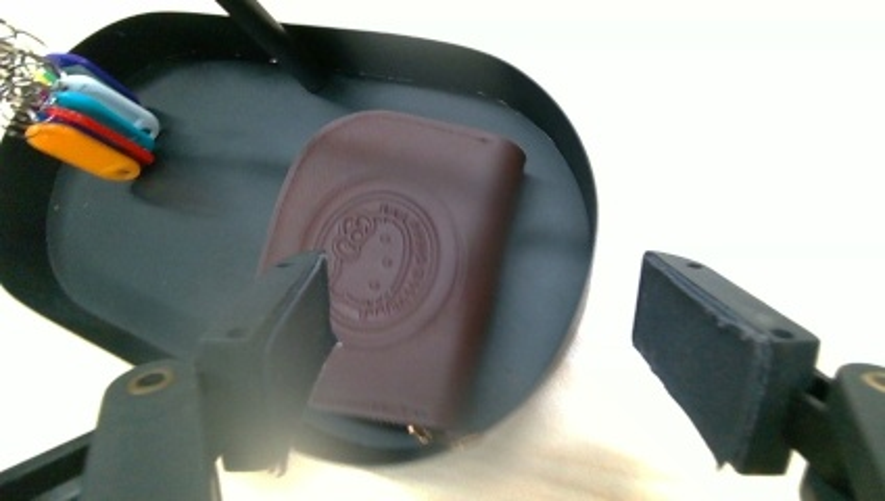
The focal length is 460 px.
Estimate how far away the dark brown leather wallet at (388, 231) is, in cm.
17.4
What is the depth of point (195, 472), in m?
0.049
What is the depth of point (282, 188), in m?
0.191
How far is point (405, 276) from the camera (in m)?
0.167
